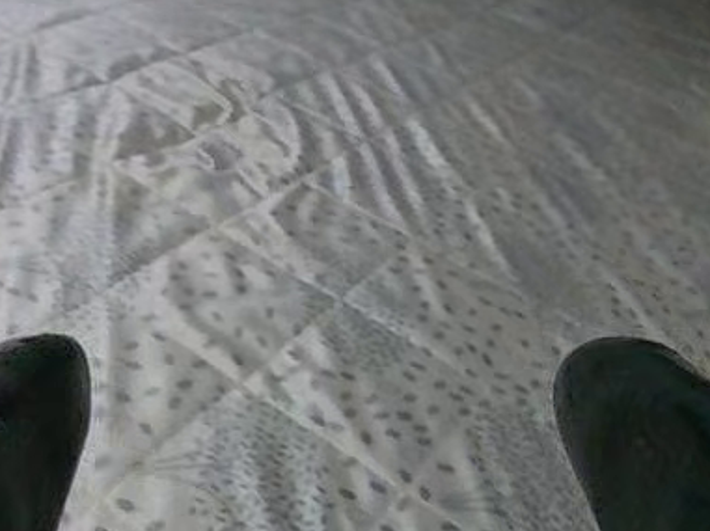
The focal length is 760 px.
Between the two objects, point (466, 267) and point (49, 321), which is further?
point (466, 267)

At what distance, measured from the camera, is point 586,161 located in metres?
0.701

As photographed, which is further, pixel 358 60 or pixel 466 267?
pixel 358 60

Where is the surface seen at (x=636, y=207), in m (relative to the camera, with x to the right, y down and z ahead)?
(0.230, -0.046, 0.653)

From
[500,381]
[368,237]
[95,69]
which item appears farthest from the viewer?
[95,69]

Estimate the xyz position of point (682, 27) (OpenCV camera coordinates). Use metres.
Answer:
(0.453, -0.329, 1.131)

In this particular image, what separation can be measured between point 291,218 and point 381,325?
0.109 metres

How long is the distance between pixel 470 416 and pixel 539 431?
0.128 ft

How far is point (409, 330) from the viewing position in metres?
0.449

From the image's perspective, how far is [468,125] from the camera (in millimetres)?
697

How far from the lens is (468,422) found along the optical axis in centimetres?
40.3

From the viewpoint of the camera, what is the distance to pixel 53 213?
454 millimetres

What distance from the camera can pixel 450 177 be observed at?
2.007 ft

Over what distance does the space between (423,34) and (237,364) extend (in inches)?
22.36

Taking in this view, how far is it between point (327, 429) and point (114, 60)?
0.409 meters

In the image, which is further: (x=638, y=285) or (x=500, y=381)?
(x=638, y=285)

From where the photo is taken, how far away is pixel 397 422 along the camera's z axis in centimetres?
38.9

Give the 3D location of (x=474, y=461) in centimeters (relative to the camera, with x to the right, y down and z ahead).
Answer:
(6.0, 10.0, 38.2)

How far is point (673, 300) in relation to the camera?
21.76 inches

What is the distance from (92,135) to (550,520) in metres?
0.394

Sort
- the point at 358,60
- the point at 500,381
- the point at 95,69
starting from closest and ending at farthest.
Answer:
the point at 500,381, the point at 95,69, the point at 358,60

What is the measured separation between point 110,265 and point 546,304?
279 mm

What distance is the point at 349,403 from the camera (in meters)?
0.391
